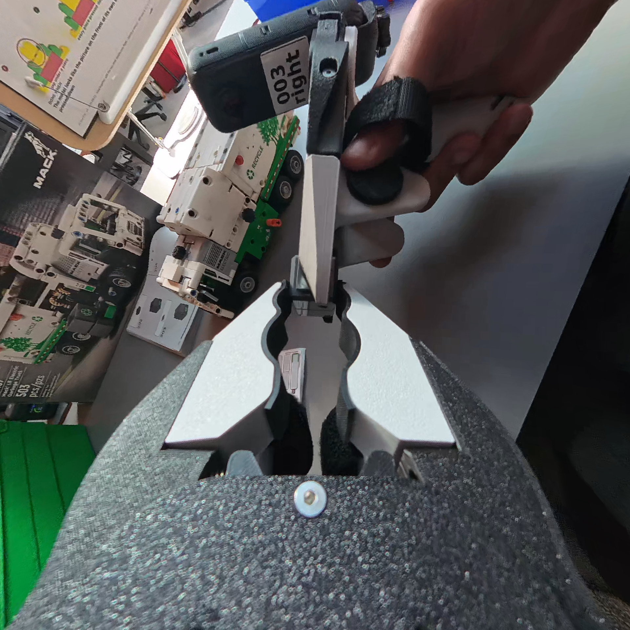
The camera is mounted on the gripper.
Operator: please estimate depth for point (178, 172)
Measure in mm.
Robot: 506 mm
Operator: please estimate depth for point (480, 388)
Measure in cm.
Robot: 16.5 cm
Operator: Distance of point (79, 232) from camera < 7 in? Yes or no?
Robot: no
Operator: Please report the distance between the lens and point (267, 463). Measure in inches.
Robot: 8.2 in
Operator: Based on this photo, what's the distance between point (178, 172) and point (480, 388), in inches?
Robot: 23.3 in
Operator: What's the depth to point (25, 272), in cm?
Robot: 35.1 cm
